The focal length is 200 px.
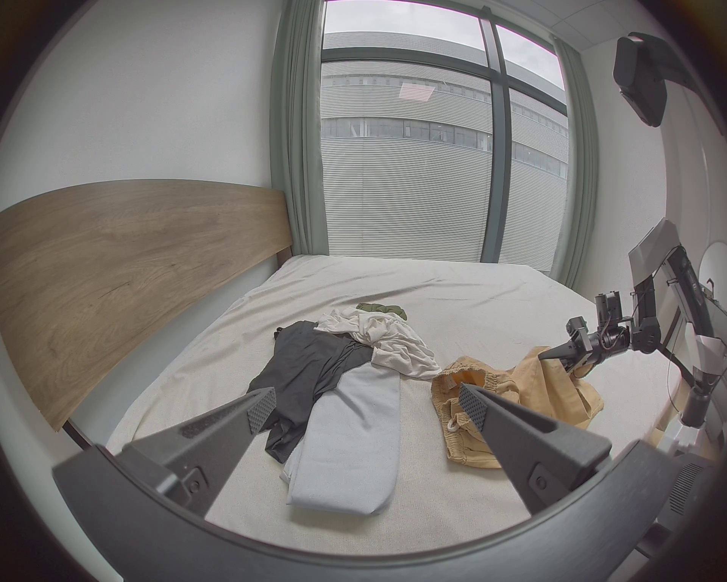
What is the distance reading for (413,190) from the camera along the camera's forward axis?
1.374m

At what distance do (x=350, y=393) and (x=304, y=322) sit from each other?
0.918 ft

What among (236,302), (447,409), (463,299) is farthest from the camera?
(463,299)

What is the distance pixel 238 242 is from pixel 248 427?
2.961 feet

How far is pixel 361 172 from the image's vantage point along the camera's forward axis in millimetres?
1331

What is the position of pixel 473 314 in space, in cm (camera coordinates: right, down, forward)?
(41.5, 8.7, 67.4)

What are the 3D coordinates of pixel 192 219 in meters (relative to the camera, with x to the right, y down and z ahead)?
(-0.559, -0.234, 0.494)

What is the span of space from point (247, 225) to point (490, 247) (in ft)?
5.686

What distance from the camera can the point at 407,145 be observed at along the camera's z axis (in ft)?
4.067

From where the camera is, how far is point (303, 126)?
3.305 ft

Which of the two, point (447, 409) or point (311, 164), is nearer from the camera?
point (447, 409)

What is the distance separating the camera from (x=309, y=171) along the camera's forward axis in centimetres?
114.3

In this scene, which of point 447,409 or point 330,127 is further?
point 330,127

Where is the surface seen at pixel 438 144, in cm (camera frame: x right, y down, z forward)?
(57.4, -111.3, 122.1)

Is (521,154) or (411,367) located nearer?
(411,367)

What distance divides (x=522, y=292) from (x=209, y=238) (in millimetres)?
1450

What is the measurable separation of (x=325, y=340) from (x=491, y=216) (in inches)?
64.28

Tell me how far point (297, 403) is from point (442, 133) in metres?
1.801

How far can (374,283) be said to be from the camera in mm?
933

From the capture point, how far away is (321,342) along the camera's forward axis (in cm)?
47.1

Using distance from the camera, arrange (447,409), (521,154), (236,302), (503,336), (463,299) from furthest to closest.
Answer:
(521,154) → (463,299) → (236,302) → (503,336) → (447,409)

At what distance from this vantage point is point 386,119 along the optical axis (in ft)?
3.806

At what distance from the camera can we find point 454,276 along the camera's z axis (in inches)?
42.41
